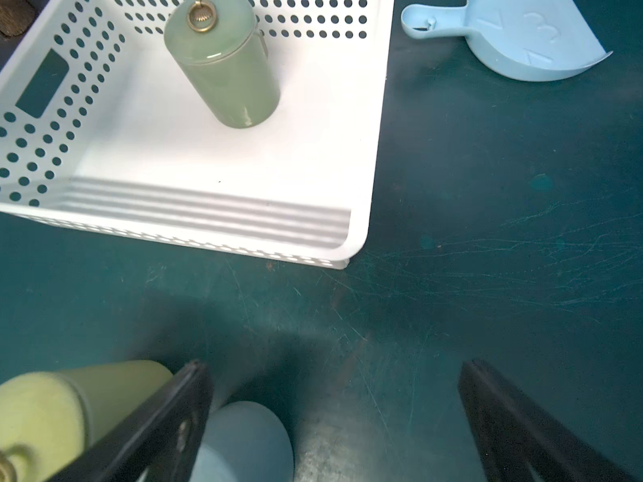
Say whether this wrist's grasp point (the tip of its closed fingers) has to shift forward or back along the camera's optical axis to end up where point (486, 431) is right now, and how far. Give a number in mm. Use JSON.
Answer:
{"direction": "back", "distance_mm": 20}

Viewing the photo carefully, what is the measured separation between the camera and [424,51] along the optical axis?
305 millimetres

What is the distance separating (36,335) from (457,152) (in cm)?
43.0

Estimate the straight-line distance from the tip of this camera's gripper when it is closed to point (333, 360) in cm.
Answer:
13.5

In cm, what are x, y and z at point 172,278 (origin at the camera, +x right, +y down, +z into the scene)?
(-14.0, 3.2, 26.1)

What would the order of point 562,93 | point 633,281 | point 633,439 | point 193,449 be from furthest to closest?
point 562,93
point 633,281
point 633,439
point 193,449

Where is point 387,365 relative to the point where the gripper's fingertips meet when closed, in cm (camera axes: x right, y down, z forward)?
(4.5, 4.5, 12.2)

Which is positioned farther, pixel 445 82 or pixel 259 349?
pixel 445 82

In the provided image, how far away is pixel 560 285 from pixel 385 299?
0.145 meters

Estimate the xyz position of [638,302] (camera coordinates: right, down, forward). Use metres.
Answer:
(0.255, 0.047, 0.210)

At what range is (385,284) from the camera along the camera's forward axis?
0.237m

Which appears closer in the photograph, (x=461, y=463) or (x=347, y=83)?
(x=461, y=463)

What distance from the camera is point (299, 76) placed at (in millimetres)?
312

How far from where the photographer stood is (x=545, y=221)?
236mm

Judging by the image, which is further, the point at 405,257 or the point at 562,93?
the point at 562,93

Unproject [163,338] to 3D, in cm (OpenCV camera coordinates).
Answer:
(-13.8, 7.9, 24.5)

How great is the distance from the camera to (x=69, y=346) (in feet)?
0.830

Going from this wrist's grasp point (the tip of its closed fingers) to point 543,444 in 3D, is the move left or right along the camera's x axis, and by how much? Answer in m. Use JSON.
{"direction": "right", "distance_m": 0.036}

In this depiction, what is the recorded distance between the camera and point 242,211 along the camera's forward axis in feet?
0.888

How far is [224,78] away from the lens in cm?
23.8

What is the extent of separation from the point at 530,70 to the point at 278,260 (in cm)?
31.2

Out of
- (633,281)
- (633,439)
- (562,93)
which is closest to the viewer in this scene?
(633,439)

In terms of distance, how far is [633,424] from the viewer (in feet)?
0.623

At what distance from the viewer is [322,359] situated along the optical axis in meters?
0.226

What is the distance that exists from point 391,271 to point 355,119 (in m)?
0.158

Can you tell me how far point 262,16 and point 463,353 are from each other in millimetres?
374

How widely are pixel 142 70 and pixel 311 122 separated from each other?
0.236 meters
